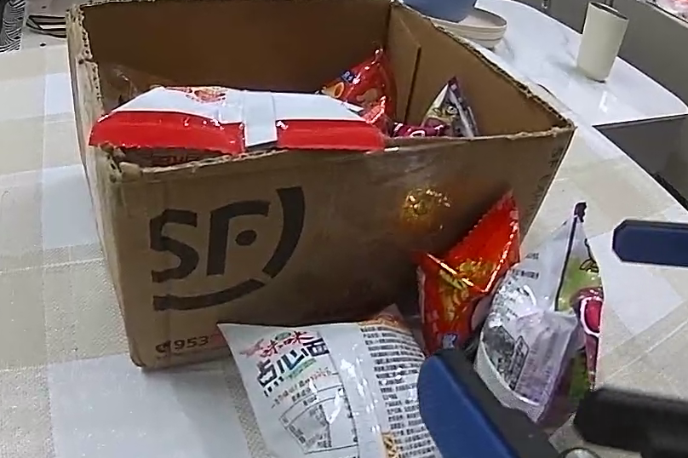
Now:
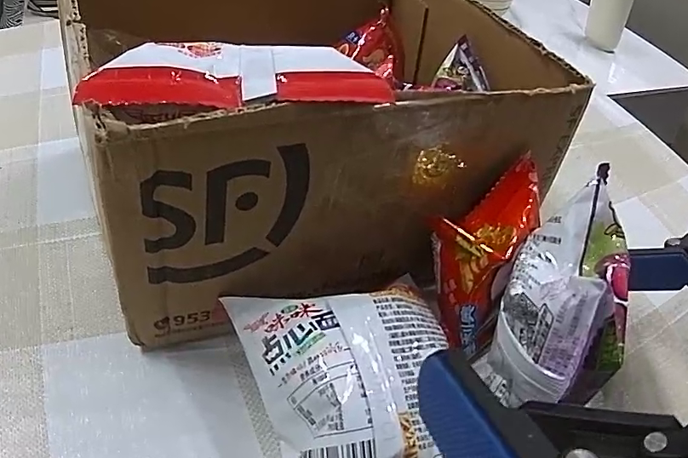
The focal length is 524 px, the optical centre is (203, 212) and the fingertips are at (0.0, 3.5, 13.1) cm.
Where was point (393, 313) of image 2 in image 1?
[379, 341]
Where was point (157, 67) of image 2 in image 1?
[167, 112]
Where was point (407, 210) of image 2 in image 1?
[394, 245]
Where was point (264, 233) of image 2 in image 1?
[261, 266]
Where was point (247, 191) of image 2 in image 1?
[247, 228]
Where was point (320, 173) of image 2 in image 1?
[314, 211]
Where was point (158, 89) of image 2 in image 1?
[168, 134]
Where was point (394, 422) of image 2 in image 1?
[378, 441]
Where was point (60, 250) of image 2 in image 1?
[65, 274]
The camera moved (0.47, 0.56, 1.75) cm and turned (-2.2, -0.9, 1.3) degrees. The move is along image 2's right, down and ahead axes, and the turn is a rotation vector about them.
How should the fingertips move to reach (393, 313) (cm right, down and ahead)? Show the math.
In image 1: (379, 341)
Lens distortion: small
With the camera's turn undone = (379, 341) rotated by (2.2, 0.9, -1.3) degrees = (389, 316)
Parallax in x = 389 - 393 = -4 px, too small to triangulate
Estimated depth ≈ 21.2 cm
Right of the camera ≈ 8.2 cm
Down from the camera ≈ 4.3 cm
From the fingertips = (right, down, depth) - fingertips = (8.2, 4.3, 21.2) - (0.0, 3.5, 13.1) = (8.2, 0.8, 8.1) cm
Between the fingers? no
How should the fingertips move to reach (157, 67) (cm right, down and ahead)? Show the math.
In image 1: (167, 112)
Lens distortion: too large to triangulate
Estimated depth ≈ 18.5 cm
Right of the camera ≈ -1.7 cm
Down from the camera ≈ -5.3 cm
From the fingertips = (right, down, depth) - fingertips = (-1.7, -5.3, 18.5) - (0.0, 3.5, 13.1) = (-1.7, -8.8, 5.4) cm
Between the fingers? no
